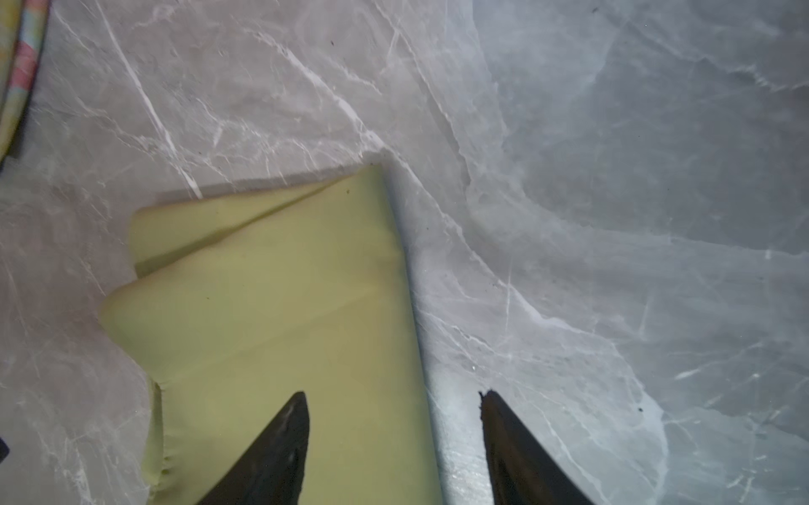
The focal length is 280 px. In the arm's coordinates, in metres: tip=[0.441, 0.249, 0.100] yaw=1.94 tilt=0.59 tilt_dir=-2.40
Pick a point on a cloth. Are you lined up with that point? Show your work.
Cloth: at (265, 307)
Where the gripper would land: (429, 346)
Offset right in the image ≈ -0.105 m
Offset up in the image ≈ 0.020 m
Image right, in the arm's axes = (cos(yaw), sin(yaw)) = (cos(1.94), sin(1.94)) = (-0.361, 0.933)
Image up, in the arm's axes = (-sin(yaw), cos(yaw)) = (-0.933, -0.361)
Move = offset right * image right + offset up * image up = -0.105 * (-0.361, 0.933) + 0.020 * (-0.933, -0.361) = (0.019, -0.105) m
Goal = tip + move = (0.441, 0.249) + (0.019, -0.105) = (0.460, 0.144) m
Distance to move = sqrt(0.019^2 + (-0.105)^2) = 0.107 m
Lined up (within 0.02 m)? 0.107 >= 0.02, so no
